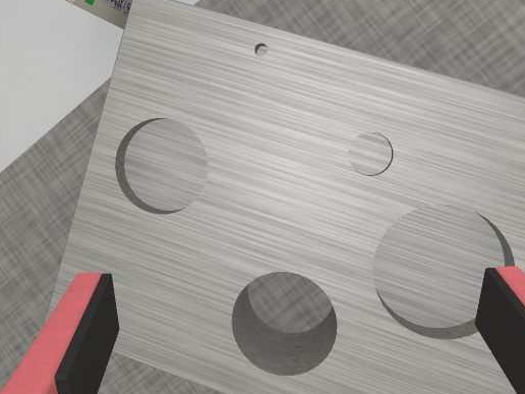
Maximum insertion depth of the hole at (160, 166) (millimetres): 8 mm
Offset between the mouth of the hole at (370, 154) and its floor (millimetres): 4 mm
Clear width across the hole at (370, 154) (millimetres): 15 mm
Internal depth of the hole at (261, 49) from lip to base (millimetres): 6 mm
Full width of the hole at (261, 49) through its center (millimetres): 5 mm
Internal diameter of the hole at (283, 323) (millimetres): 38 mm
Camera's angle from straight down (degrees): 10 deg
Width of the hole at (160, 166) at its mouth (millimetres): 35 mm
